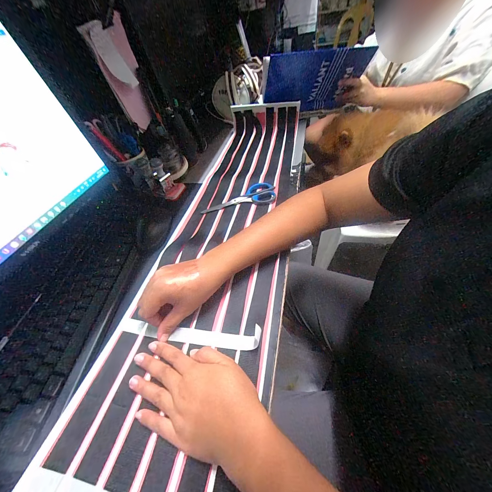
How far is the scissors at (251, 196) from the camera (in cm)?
49.3
